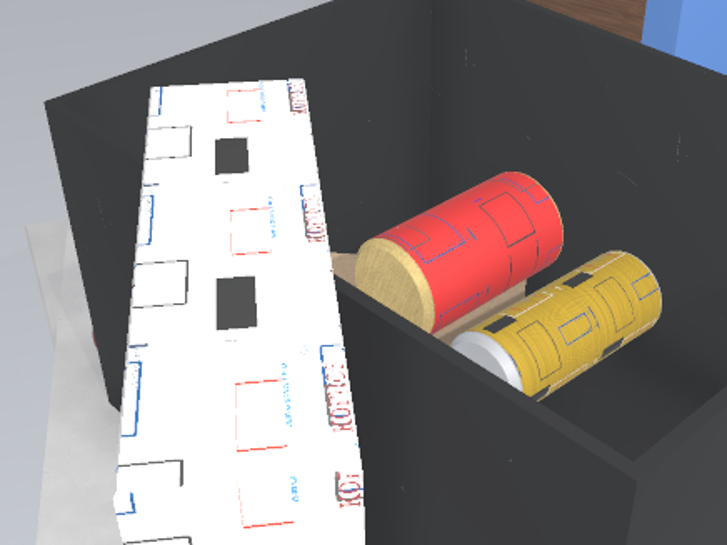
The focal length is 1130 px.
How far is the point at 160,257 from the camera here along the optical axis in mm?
322

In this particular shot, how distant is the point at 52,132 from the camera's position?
640 millimetres

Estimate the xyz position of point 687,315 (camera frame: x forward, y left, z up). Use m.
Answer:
(0.733, -0.214, -0.028)

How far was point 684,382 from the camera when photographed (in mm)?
754

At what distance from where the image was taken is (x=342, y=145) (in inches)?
31.41

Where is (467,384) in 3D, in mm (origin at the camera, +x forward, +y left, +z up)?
(439, -41, -44)

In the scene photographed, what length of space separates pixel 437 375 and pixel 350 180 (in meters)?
0.384

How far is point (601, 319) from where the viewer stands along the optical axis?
62.0 cm

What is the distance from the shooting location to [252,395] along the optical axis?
273 mm

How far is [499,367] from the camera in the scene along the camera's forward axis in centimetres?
58.2

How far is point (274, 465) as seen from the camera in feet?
0.831

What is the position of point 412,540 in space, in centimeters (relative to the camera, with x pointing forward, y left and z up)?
(52.5, -2.3, -12.6)

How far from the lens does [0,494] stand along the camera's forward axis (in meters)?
1.986
